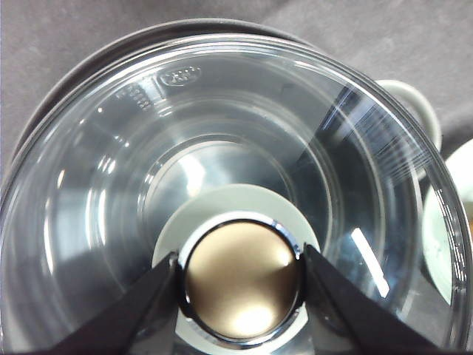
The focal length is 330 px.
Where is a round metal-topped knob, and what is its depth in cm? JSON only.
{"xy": [242, 276], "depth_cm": 11.6}
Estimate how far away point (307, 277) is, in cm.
10.9
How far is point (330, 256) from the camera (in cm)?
27.4
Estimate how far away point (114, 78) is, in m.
0.173
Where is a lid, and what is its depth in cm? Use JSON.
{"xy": [202, 127], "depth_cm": 26.1}
